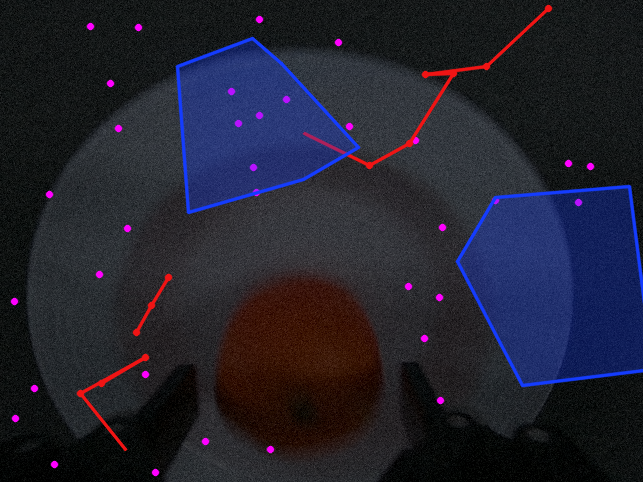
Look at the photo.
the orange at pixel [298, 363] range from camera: 0.136 m
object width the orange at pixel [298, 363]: 0.061 m
